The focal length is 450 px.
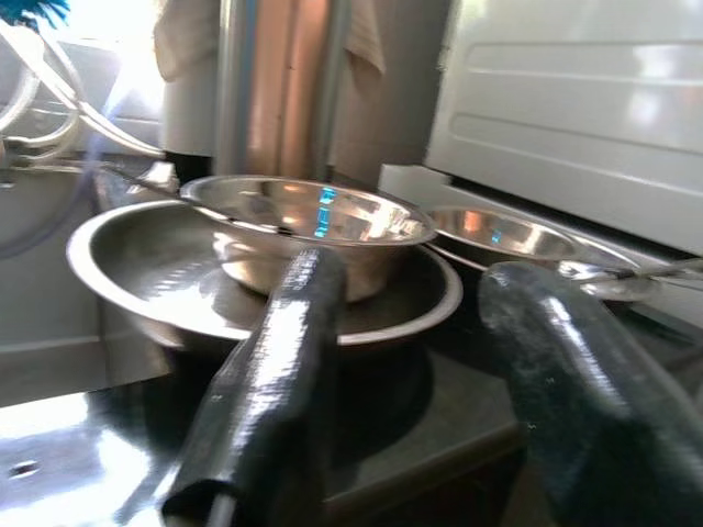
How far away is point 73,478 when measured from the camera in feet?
0.423

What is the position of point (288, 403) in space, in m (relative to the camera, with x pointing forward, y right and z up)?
(0.057, -0.008, -0.019)

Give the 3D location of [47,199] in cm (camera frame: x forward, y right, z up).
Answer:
(48.4, -33.7, 6.6)

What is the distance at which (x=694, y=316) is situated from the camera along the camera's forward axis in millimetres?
349

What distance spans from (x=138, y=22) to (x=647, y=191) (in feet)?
1.870

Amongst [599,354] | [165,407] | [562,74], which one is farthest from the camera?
[562,74]

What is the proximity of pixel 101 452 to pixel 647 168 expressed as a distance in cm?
45.4

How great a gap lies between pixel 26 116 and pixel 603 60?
0.600 m

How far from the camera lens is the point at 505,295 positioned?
8.5cm

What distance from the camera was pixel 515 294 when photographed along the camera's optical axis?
0.082 m

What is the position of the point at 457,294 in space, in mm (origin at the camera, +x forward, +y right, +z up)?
(224, 54, -19)

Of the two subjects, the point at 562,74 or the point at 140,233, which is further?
the point at 562,74

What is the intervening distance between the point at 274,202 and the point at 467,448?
19.6 cm

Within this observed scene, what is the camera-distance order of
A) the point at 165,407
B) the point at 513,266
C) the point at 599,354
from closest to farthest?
the point at 599,354
the point at 513,266
the point at 165,407

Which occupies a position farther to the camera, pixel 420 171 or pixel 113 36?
pixel 420 171

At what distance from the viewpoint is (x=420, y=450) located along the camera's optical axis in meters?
0.167

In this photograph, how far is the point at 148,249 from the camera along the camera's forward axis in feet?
0.814

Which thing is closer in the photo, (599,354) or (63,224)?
(599,354)

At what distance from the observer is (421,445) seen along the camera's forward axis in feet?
0.557

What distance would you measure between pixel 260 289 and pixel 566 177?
1.202 ft

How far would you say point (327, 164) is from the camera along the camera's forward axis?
441mm

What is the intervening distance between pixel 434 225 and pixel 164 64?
338mm

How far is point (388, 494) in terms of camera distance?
6.05 inches
